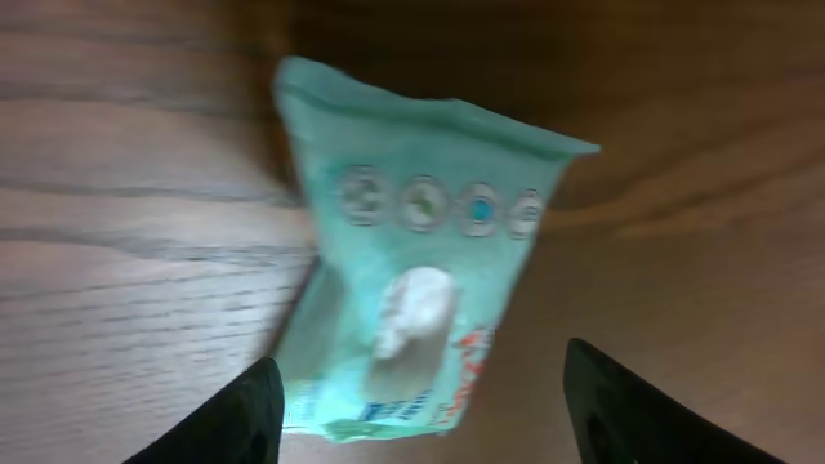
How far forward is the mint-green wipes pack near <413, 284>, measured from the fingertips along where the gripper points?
Something like 0.019m.
